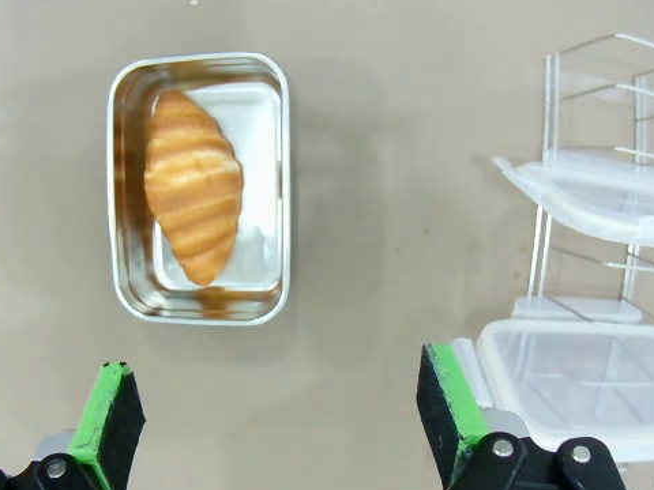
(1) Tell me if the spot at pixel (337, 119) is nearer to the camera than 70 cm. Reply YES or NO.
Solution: YES
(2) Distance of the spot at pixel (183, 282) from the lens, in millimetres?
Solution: That's 387 mm.
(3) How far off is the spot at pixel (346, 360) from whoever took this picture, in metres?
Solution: About 0.393 m from the camera.
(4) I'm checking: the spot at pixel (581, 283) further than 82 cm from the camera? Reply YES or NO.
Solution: NO
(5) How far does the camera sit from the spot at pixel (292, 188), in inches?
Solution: Estimated at 14.8 in.
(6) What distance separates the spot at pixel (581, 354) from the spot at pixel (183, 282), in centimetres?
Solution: Just about 31.3 cm.
